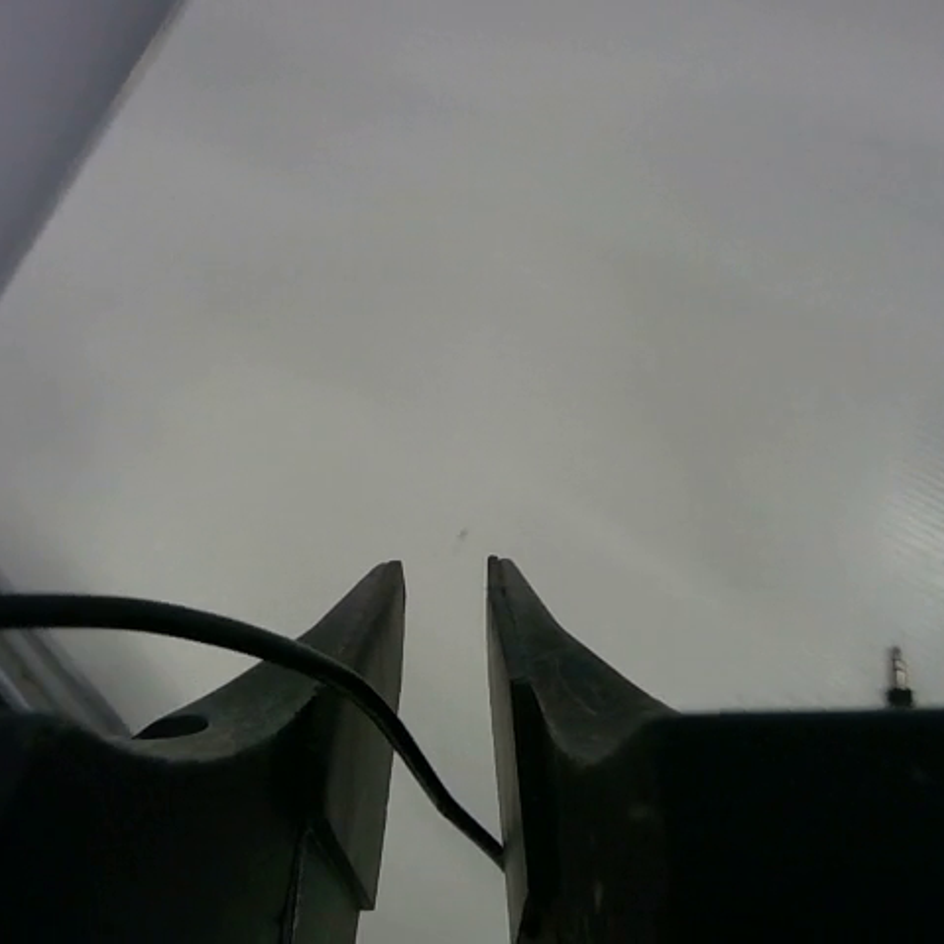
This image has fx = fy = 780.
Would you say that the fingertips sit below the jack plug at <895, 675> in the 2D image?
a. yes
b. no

b

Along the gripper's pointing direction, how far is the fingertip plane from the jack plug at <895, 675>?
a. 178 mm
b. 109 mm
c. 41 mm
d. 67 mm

c

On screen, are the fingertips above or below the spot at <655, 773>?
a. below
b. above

b

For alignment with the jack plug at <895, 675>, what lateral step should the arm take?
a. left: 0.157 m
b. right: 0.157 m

b

